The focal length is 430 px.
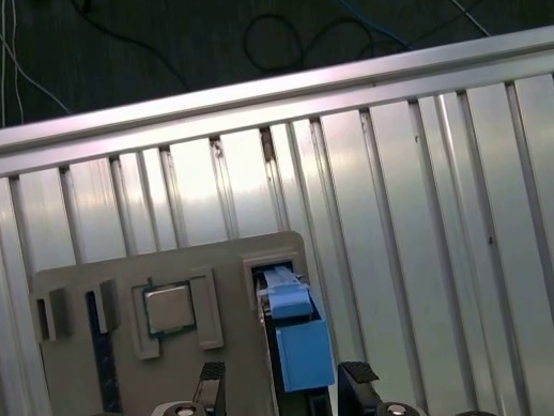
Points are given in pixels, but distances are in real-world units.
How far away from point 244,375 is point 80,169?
202 millimetres

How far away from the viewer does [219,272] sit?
31.7 centimetres

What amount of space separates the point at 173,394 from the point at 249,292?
105mm

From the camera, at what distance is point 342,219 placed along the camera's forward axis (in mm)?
336

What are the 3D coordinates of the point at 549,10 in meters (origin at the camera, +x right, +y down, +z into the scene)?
(0.782, -0.569, 1.260)

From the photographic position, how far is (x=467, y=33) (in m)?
1.235

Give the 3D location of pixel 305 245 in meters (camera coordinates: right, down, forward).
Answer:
(0.022, 0.029, 0.332)

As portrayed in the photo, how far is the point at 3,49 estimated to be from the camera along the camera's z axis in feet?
3.756

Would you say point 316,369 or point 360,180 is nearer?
point 316,369

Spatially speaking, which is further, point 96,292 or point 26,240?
point 26,240

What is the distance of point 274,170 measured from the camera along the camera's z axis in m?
0.339

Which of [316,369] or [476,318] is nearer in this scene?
[316,369]

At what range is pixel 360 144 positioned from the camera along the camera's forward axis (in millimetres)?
340

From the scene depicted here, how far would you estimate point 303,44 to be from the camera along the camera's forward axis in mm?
1200

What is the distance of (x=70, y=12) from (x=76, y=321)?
1.142m

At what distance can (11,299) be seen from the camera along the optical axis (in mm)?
317

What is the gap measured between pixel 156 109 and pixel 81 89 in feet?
3.193

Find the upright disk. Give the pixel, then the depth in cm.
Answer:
(302, 345), 17.0 cm
